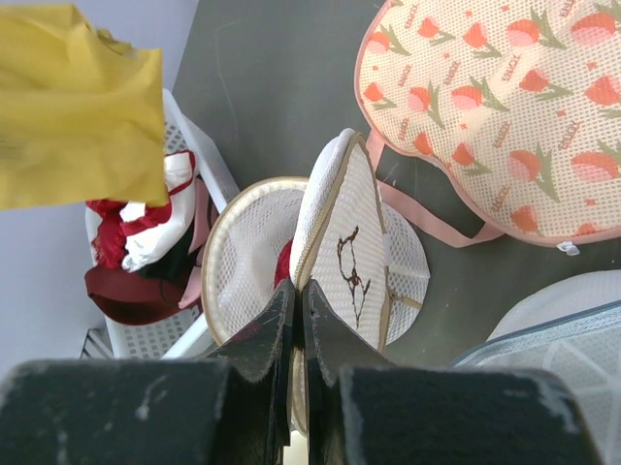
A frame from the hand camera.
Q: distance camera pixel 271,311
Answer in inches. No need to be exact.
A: Roughly 4 in from the viewpoint.
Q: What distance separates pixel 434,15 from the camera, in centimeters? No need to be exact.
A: Close to 36 cm.
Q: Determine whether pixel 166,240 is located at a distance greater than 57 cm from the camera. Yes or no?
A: No
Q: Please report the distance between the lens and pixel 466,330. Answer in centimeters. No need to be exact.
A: The camera is 33 cm from pixel 466,330.
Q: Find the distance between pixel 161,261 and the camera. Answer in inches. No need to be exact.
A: 19 in, roughly.
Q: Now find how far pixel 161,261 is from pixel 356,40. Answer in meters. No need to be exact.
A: About 0.37 m apart.
